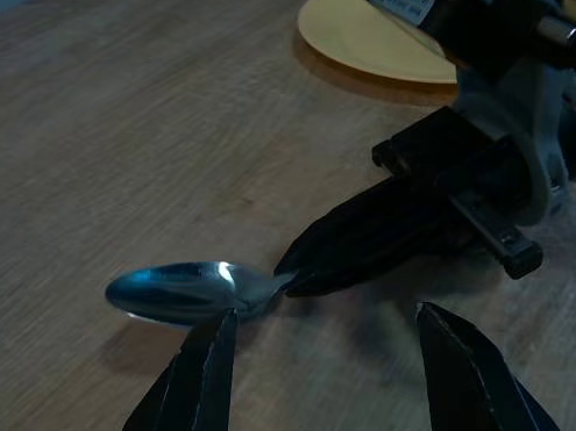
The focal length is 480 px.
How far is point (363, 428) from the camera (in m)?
0.179
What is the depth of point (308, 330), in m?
0.206
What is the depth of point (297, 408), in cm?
18.4
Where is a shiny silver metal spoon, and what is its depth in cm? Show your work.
Location: (180, 293)
Edge pixels: (107, 299), (282, 288)
Size in pixels = √((282 − 107)² + (299 − 288)²) = 175 px
Real size ≈ 7.3 cm
Distance = focal length × real size ÷ size in pixels = 480 × 7.3 ÷ 175 = 20.0 cm
